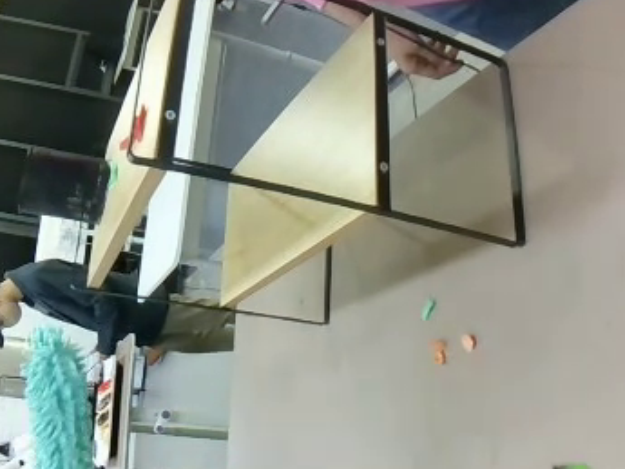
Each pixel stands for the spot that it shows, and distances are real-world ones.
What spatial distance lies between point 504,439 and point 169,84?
1.326ft

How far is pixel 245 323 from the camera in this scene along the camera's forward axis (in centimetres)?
122.3

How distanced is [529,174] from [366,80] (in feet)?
0.563

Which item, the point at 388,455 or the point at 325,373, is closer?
the point at 388,455

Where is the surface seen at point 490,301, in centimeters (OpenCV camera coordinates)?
(16.7, 6.1, 60.1)

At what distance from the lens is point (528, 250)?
56.7 cm

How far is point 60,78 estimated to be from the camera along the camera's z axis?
489.7 centimetres

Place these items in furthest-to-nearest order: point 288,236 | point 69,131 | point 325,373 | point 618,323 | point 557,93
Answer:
1. point 69,131
2. point 325,373
3. point 288,236
4. point 557,93
5. point 618,323

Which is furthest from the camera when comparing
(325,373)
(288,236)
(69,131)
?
(69,131)

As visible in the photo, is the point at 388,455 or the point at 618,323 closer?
the point at 618,323

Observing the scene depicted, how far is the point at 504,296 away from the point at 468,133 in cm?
19.3

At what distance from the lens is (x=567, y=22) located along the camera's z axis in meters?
0.567

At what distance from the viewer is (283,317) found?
1035 millimetres

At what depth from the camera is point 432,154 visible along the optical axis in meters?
0.743

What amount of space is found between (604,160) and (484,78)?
0.696 feet

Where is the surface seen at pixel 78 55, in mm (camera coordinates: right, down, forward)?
(-1871, -1481, 4976)

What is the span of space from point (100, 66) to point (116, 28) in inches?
14.53

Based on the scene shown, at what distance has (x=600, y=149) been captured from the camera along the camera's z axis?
0.509 meters

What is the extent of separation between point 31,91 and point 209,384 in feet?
9.640

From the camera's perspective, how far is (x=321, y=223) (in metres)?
0.638

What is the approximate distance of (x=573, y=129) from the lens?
54.2 cm

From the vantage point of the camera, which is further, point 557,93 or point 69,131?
point 69,131

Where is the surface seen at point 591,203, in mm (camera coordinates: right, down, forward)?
(228, -29, 507)
